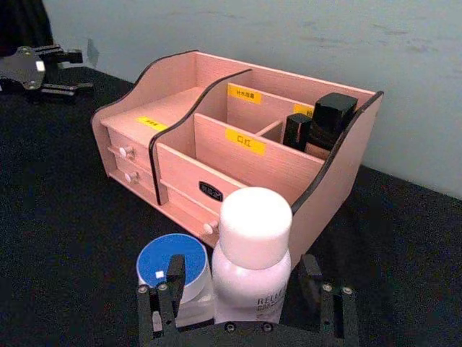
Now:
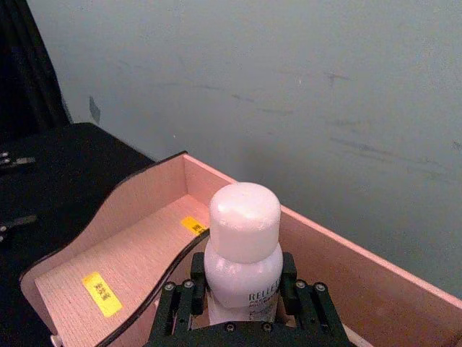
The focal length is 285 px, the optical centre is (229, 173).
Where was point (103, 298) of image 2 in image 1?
[154, 125]
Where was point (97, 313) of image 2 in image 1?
[152, 130]
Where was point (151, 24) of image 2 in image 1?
out of view
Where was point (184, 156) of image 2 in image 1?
[196, 52]
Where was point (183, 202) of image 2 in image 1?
[194, 90]
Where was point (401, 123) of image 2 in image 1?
[344, 16]
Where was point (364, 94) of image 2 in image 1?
out of view
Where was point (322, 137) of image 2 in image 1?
[294, 37]
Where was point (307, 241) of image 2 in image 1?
[286, 87]
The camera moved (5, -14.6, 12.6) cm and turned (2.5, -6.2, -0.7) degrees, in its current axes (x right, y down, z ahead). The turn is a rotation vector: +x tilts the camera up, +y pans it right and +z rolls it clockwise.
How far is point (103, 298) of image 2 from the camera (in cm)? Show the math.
Match in image 1: (154, 125)
Lens distortion: small
Corrected for the turn = (154, 125) rotated by (-2.5, 6.2, 0.7) degrees = (187, 138)
Shift in y = 138 - 298 = -160 px
Pixels from centre = 138 - 173 = -35 px
Depth = (focal length * move down - pixels from centre * move ahead) / shift = (285 * (-14.6) - (-35) * 12.6) / (-160) = (-4161 - (-441)) / (-160) = -3720 / (-160) = 23.2 cm
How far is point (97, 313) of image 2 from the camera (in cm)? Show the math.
Match in image 1: (152, 130)
Lens distortion: small
Corrected for the turn = (152, 130) rotated by (-2.5, 6.2, 0.7) degrees = (185, 143)
Shift in y = 143 - 313 = -170 px
Pixels from centre = 143 - 173 = -30 px
Depth = (focal length * move down - pixels from centre * move ahead) / shift = (285 * (-14.6) - (-30) * 12.6) / (-170) = (-4161 - (-378)) / (-170) = -3783 / (-170) = 22.3 cm
